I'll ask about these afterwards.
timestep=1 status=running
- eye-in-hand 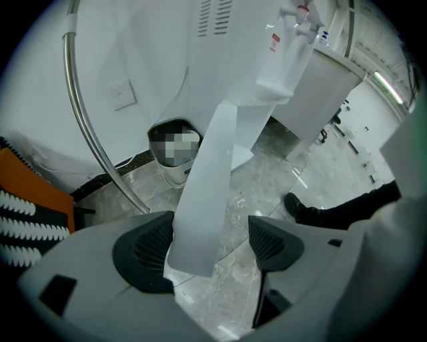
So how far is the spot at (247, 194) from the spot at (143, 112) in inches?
The actual distance between the spot at (247, 194) and the spot at (143, 112) is close to 24.3 inches.
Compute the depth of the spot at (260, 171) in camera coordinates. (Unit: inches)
Seen from the camera, the spot at (260, 171) lies at a depth of 24.2 inches.
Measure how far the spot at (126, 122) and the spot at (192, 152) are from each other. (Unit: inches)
The spot at (192, 152) lies at a distance from the spot at (126, 122) of about 11.6 inches.
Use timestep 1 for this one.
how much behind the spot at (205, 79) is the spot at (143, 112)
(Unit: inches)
The camera's distance to the spot at (143, 112) is greater than its distance to the spot at (205, 79) by 3.0 inches.
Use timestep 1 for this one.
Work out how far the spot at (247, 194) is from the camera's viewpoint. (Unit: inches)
The distance from the camera to the spot at (247, 194) is 20.5 inches.
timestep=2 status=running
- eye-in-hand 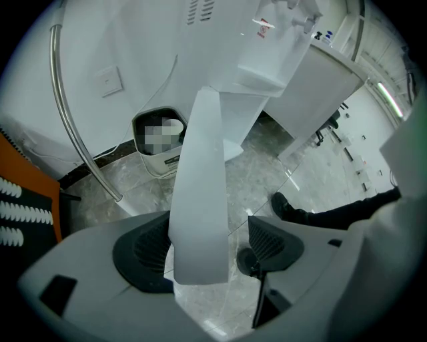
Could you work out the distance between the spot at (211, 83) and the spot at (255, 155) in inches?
The vector from the spot at (211, 83) to the spot at (255, 155) has a length of 23.0 inches.
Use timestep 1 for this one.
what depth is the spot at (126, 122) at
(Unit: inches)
The spot at (126, 122) lies at roughly 11.8 inches from the camera.
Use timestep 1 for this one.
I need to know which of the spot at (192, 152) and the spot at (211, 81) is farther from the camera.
As for the spot at (192, 152) and the spot at (211, 81), the farther away is the spot at (192, 152).
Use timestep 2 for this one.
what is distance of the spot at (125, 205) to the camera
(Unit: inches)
The z-distance from the camera to the spot at (125, 205) is 14.4 inches.
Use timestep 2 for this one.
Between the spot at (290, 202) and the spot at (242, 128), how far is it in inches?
Between the spot at (242, 128) and the spot at (290, 202), the distance is 22.0 inches.
